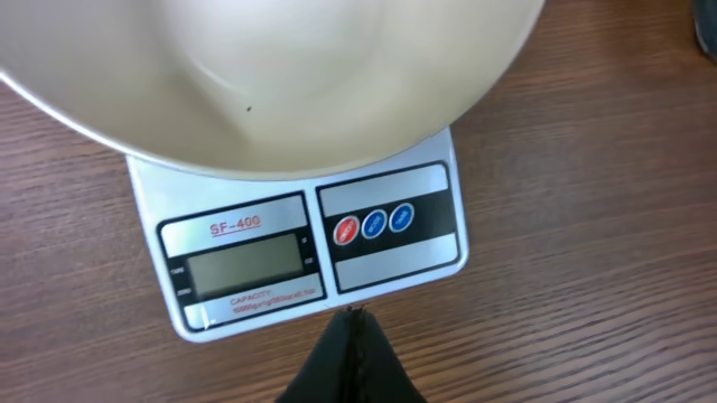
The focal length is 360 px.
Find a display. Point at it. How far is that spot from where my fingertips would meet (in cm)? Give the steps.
Where the fingertips would meet: pixel (355, 331), depth ≈ 9.5 cm
Display: pixel (232, 268), depth ≈ 17.0 cm
Forward = object depth - fingertip depth = 17.0 - 9.5 = 7.5 cm
Right of the fingertips ≈ -5.9 cm
Down from the fingertips ≈ -0.3 cm
Total distance = sqrt(forward^2 + right^2 + down^2) = sqrt(7.5^2 + (-5.9)^2 + (-0.3)^2) = 9.5 cm
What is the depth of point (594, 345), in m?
0.228
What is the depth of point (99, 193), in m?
0.177
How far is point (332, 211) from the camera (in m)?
0.176
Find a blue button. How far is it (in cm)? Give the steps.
Location: (401, 216)
Opposite edges: (390, 229), (412, 207)
Span in the image = sqrt((412 - 390)^2 + (229 - 207)^2) = 31 px
Real span ≈ 1.6 cm
Distance from the camera = focal length * real span / span in the image = 360 * 1.6 / 31 = 18.6 cm
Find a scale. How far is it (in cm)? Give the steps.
Location: (275, 251)
Opposite edges: (150, 251), (461, 207)
Span in the image = sqrt((461 - 150)^2 + (251 - 207)^2) = 314 px
Real span ≈ 15.1 cm
Distance from the camera = focal length * real span / span in the image = 360 * 15.1 / 314 = 17.3 cm
